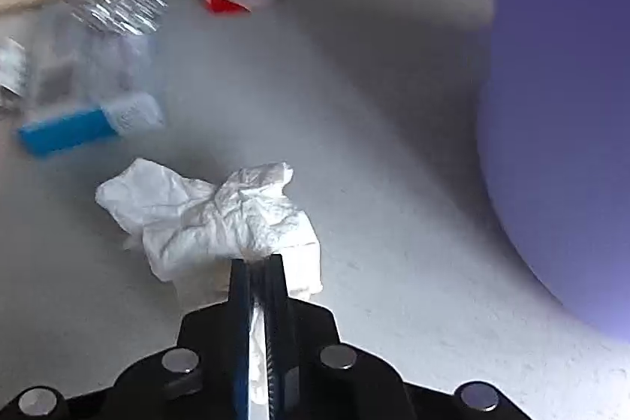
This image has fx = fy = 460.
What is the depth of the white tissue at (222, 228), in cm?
14.0
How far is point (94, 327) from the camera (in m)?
0.152
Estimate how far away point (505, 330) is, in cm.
12.7
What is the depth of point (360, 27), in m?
0.223
